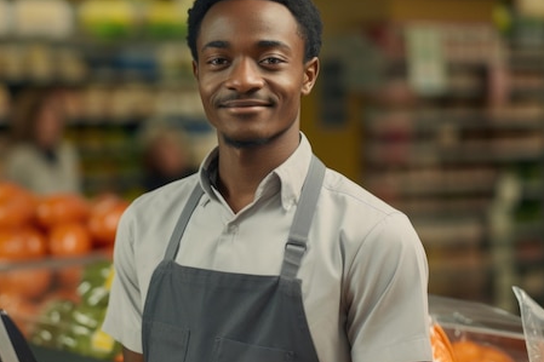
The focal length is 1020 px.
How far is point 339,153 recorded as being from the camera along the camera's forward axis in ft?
29.8

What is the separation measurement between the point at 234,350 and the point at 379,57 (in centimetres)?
722

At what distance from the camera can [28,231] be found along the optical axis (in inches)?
148

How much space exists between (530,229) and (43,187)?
499 cm

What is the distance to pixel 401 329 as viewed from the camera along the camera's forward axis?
1611 millimetres

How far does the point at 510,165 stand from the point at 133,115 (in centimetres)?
365

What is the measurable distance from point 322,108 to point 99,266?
571 centimetres

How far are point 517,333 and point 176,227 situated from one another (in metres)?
0.87

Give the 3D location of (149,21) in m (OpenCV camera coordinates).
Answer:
(-1.18, -1.54, 9.78)

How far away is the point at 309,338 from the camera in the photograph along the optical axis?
165cm

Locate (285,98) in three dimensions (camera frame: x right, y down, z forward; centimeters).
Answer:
(2, -14, 173)

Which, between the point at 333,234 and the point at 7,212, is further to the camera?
the point at 7,212

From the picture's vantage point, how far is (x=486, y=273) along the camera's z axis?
933cm

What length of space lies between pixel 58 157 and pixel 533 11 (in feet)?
23.0

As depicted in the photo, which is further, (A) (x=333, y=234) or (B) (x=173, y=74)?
(B) (x=173, y=74)

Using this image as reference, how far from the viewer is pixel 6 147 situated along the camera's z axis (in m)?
9.07

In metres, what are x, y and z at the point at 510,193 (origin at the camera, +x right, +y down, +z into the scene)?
(2.22, 0.11, 9.61)

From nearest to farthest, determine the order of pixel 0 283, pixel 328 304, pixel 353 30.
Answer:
1. pixel 328 304
2. pixel 0 283
3. pixel 353 30

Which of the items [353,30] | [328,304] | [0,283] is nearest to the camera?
[328,304]

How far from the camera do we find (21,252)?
143 inches

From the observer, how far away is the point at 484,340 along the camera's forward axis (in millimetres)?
2327

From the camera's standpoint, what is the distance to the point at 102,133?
9700 mm

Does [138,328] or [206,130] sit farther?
[206,130]
